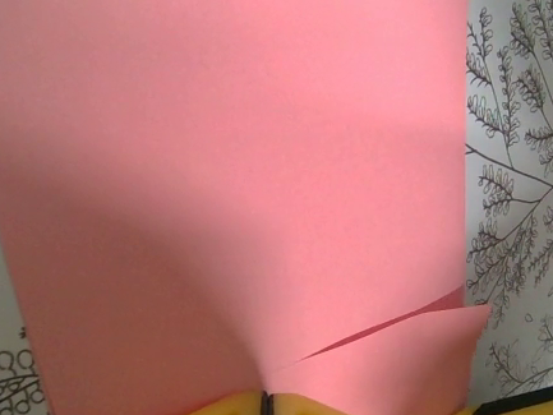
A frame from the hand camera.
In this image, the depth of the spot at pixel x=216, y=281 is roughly 8.4 centimetres.
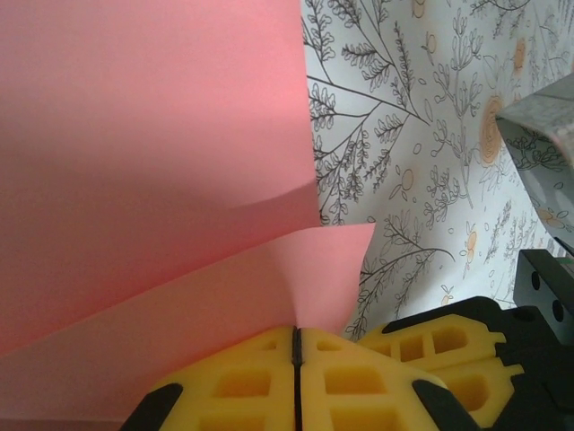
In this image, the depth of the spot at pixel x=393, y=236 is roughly 14.3 centimetres.
